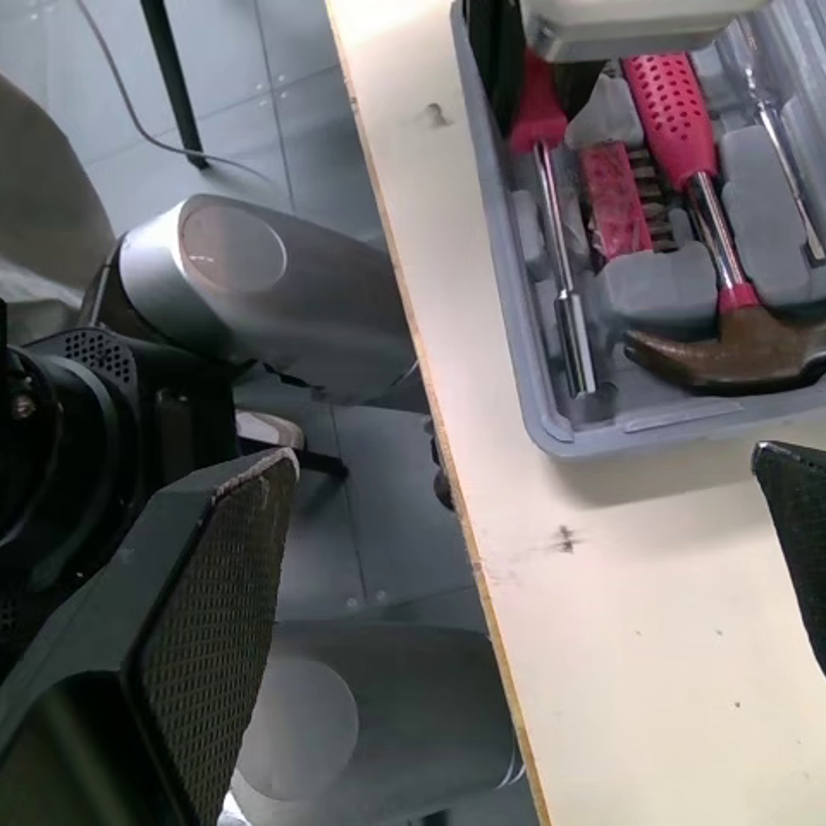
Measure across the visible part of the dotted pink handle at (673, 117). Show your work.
Physical size ≈ 2.2 cm
Endpoints: (644, 127), (706, 107)
Size in the image = √((706 − 644)² + (127 − 107)²) = 65 px
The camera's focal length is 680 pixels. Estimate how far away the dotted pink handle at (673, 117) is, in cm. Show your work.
Depth = focal length × physical size / size in the image = 680 × 2.2 / 65 = 23.0 cm
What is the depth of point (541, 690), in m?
0.205
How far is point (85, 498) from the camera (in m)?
0.250
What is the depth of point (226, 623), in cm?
7.4
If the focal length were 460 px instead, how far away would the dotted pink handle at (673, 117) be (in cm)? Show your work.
Depth = focal length × physical size / size in the image = 460 × 2.2 / 65 = 15.6 cm
